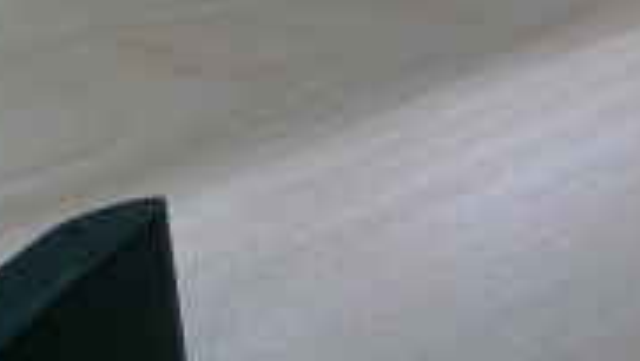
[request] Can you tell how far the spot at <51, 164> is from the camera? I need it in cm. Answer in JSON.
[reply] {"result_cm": 14.7}
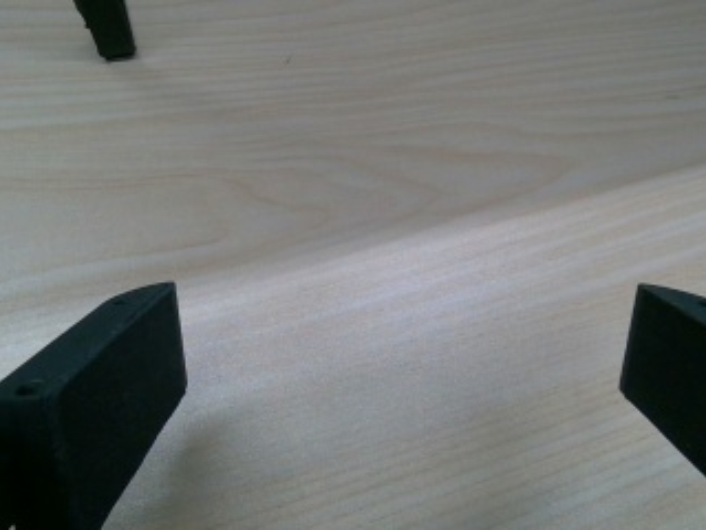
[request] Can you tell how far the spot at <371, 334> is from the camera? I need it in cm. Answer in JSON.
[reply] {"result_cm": 12.8}
